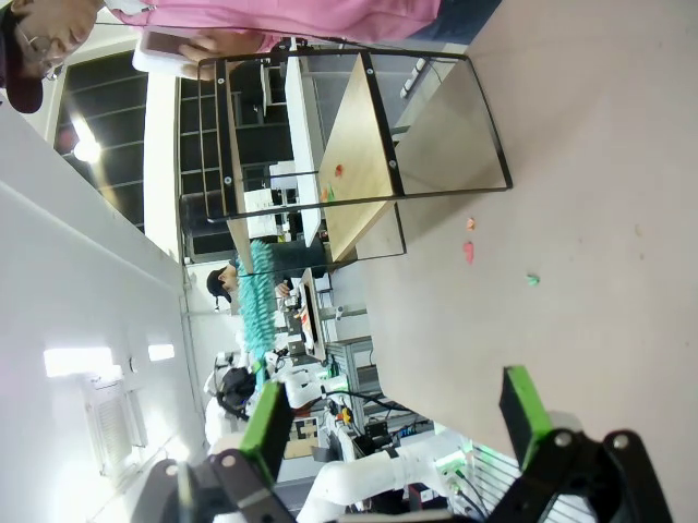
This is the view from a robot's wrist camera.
the shelf near (360, 143)/point (34, 173) farther from lens: point (34, 173)
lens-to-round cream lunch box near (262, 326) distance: not found
